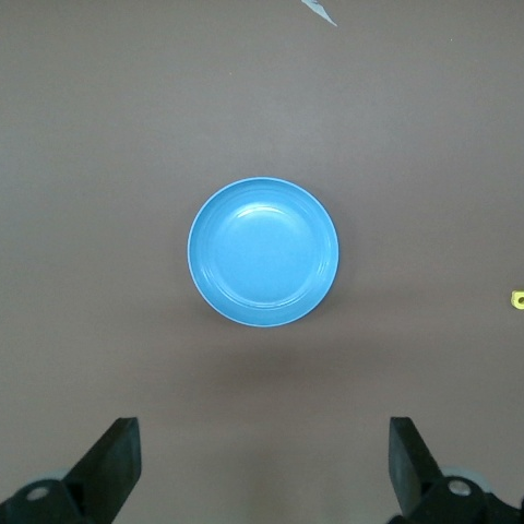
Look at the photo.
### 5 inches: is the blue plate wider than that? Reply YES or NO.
YES

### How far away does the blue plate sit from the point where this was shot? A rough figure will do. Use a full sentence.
The picture puts the blue plate at a depth of 23 inches.

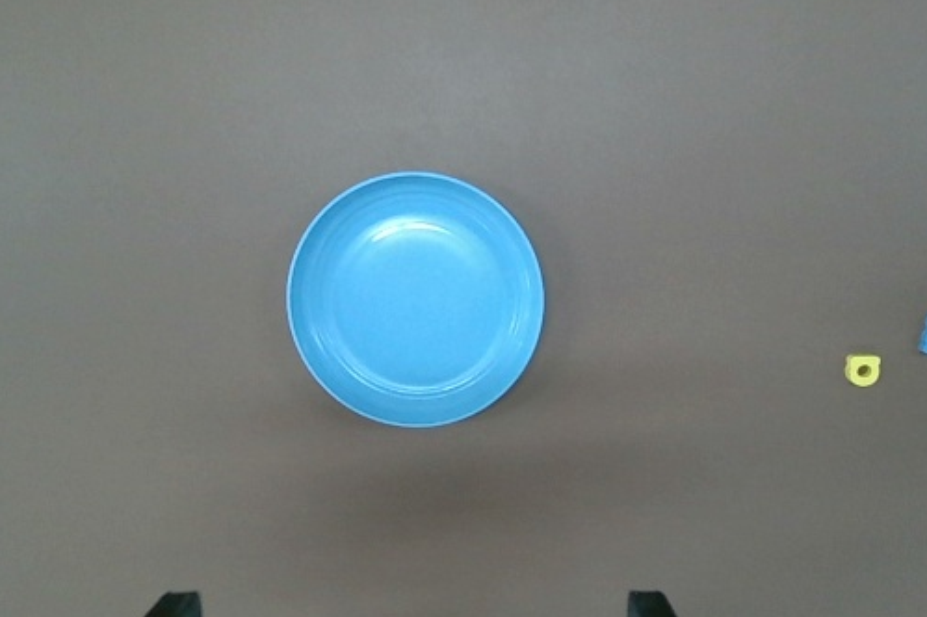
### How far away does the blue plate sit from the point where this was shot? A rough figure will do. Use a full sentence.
The picture puts the blue plate at a depth of 22 inches.

